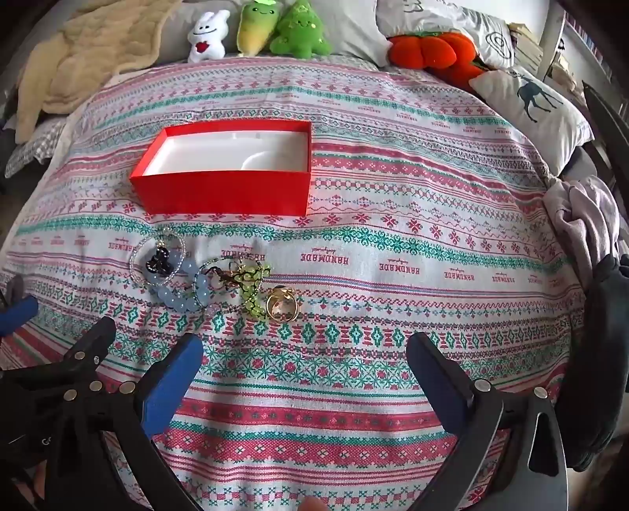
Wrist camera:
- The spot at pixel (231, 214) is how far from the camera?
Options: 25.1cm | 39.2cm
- 25.1cm
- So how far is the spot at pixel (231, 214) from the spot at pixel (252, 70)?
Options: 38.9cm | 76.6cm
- 38.9cm
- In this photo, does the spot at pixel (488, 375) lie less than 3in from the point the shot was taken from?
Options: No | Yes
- No
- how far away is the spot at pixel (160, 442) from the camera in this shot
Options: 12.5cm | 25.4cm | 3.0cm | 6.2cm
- 12.5cm
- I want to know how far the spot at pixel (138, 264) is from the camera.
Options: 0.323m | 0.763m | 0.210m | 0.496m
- 0.210m
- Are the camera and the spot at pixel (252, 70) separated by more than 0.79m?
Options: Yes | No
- No
